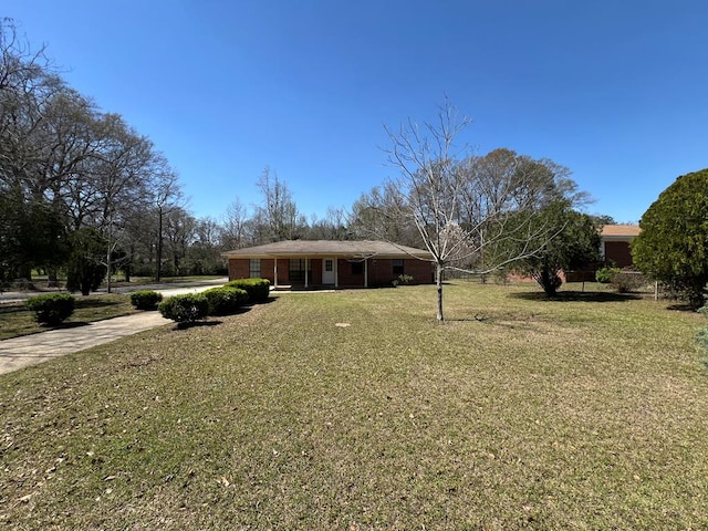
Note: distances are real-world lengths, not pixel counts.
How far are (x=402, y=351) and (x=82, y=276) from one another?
18312 millimetres

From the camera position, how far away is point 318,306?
1313 cm

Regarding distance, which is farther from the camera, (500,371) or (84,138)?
(84,138)

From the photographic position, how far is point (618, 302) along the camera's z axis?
13.5 metres

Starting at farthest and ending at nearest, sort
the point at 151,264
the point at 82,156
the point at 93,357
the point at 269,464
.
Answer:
1. the point at 151,264
2. the point at 82,156
3. the point at 93,357
4. the point at 269,464

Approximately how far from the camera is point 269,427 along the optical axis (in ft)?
12.1

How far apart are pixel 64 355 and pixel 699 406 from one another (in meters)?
10.0

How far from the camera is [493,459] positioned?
306 cm

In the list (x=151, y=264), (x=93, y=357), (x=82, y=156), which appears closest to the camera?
(x=93, y=357)

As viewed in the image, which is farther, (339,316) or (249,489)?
(339,316)

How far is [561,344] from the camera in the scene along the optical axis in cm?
714

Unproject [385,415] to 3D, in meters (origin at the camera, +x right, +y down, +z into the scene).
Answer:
(0.36, 1.69, 3.96)

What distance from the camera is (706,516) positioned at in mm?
2348

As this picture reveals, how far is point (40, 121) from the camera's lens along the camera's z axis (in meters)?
22.7

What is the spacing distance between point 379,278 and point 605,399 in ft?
62.6

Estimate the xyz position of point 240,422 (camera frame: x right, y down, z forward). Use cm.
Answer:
(-123, 170, 381)

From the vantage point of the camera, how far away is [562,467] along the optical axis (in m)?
2.93

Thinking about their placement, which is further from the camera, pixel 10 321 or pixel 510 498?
pixel 10 321

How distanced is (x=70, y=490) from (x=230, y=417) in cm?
146

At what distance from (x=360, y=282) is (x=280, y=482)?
20.2 meters

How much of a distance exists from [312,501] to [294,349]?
4467 mm

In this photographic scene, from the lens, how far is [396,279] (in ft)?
76.8

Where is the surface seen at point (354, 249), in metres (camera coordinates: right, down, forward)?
(0.04, -1.03, 22.50)
